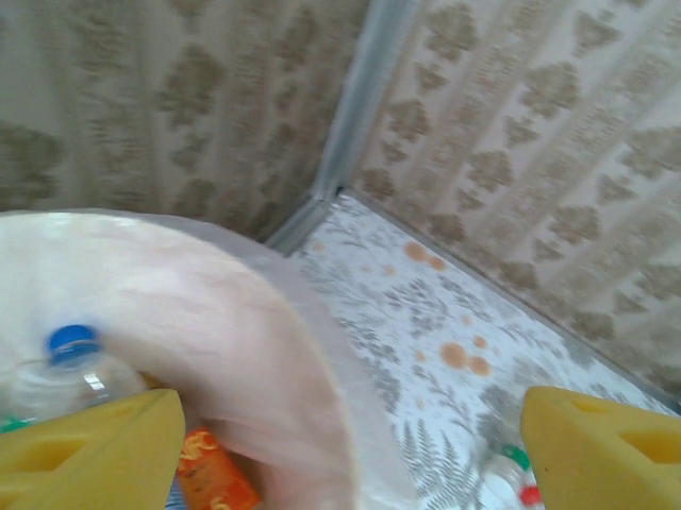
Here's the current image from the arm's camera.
(1) If a person has spotted the blue-capped bottle located at (71, 366), is looking leftward in the picture the right advice for finding the orange-labelled bottle located at (214, 476)?
Solution: no
(2) If the blue-capped bottle located at (71, 366) tows the orange-labelled bottle located at (214, 476) behind it, which way is the pair heading in the image, left or right?
Solution: left
